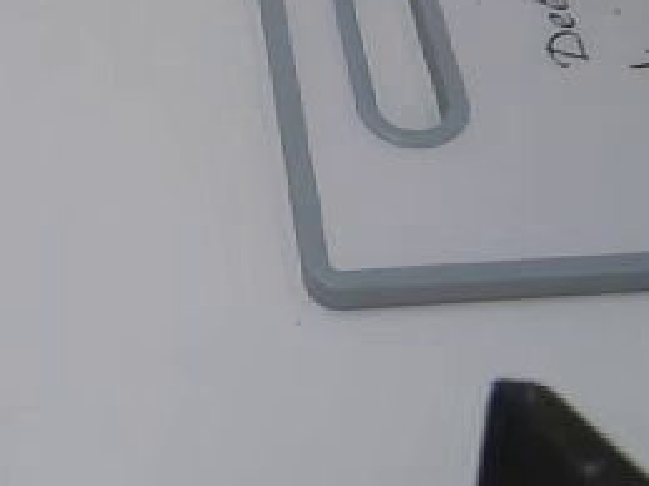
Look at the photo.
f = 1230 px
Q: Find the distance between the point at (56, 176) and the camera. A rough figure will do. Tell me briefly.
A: From the viewpoint of this photo, the point at (56, 176) is 416 mm away.
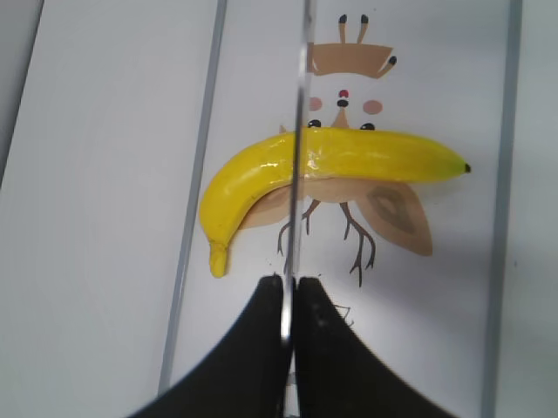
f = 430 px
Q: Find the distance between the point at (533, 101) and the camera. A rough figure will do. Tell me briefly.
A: From the viewpoint of this photo, the point at (533, 101) is 285 mm away.
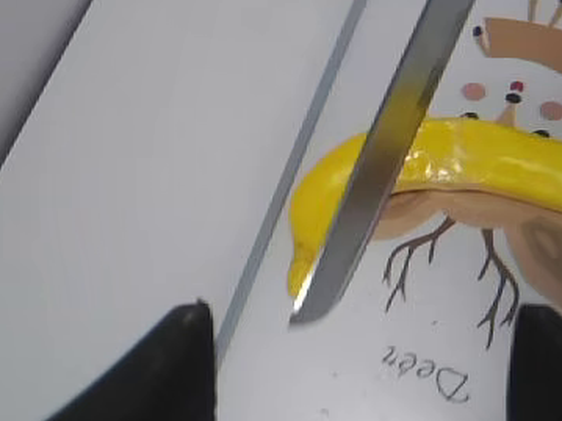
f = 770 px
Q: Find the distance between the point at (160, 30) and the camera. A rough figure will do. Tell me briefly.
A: From the viewpoint of this photo, the point at (160, 30) is 501 mm away.
